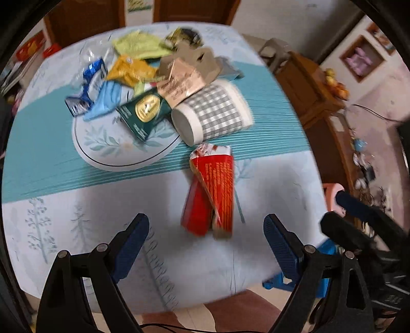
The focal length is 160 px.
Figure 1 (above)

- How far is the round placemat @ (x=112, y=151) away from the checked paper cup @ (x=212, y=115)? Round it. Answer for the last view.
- 5 in
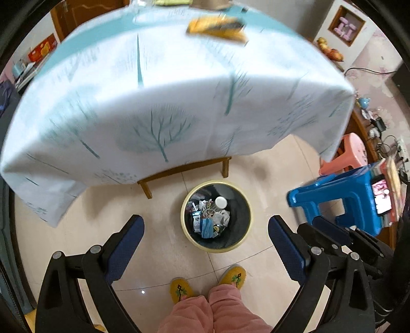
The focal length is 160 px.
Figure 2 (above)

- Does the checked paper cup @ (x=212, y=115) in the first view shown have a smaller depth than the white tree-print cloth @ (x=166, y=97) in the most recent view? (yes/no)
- no
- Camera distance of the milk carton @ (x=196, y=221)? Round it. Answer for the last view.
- 24 in
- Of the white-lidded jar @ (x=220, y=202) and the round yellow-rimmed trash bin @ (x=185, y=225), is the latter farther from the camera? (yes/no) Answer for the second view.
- no
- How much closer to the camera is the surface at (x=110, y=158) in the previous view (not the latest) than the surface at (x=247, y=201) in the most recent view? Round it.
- 13 in
